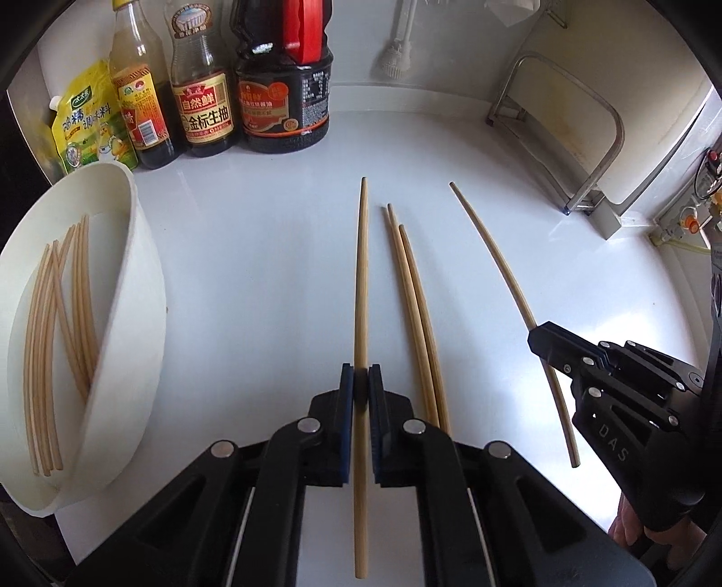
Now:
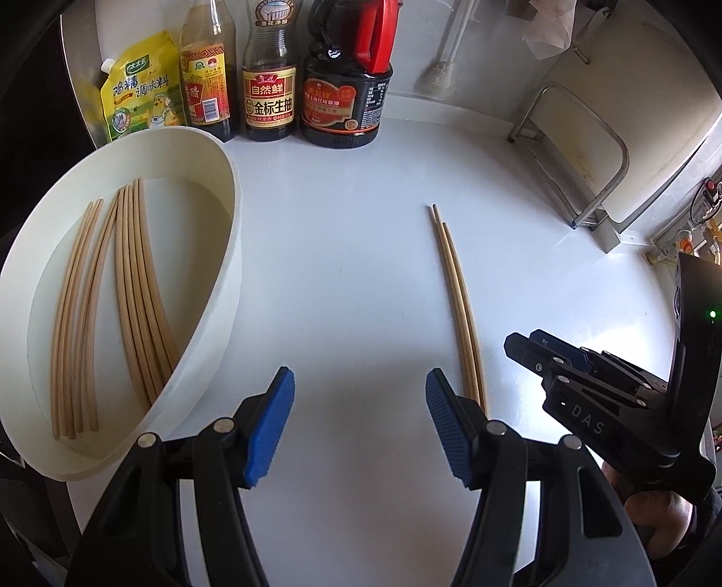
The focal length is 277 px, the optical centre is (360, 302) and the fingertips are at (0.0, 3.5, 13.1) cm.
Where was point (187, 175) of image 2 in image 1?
[120, 207]
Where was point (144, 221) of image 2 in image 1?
[88, 256]
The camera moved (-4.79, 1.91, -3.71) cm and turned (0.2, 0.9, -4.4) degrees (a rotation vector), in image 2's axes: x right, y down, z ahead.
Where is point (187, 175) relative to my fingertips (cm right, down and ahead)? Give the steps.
Same point in image 1: (120, 207)
Lens distortion: too large to triangulate
Depth ≈ 20.5 cm
Right of the camera ≈ -16.4 cm
Down from the camera ≈ -12.1 cm
Offset = (right, down, depth) - fingertips = (-16.4, -12.1, 20.5) - (0.0, 3.5, 13.1) = (-16.4, -15.6, 7.4) cm
Between the fingers? no
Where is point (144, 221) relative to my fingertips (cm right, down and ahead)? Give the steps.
Same point in image 1: (88, 256)
Lens distortion: too large to triangulate
Depth ≈ 18.2 cm
Right of the camera ≈ -19.1 cm
Down from the camera ≈ -7.2 cm
Offset = (right, down, depth) - fingertips = (-19.1, -7.2, 18.2) - (0.0, 3.5, 13.1) = (-19.1, -10.7, 5.1) cm
Between the fingers? no
